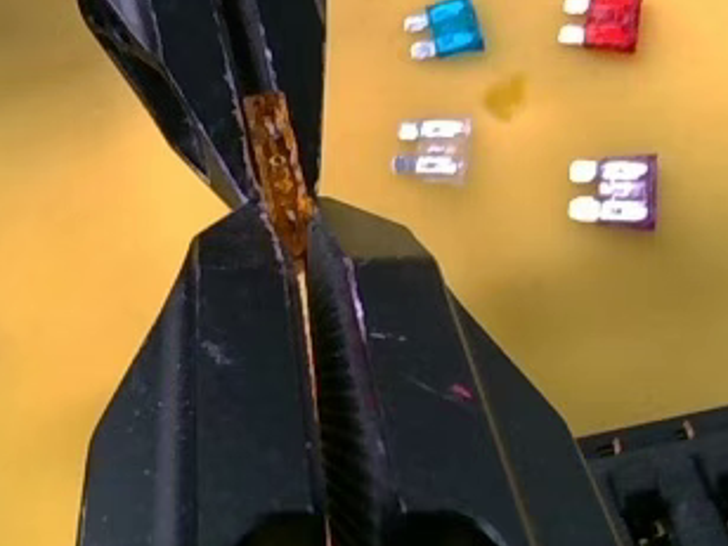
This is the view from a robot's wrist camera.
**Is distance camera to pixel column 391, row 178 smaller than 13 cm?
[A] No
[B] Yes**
[A]

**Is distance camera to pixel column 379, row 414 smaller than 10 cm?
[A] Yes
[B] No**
[A]

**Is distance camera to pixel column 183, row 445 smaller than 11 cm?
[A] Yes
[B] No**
[A]

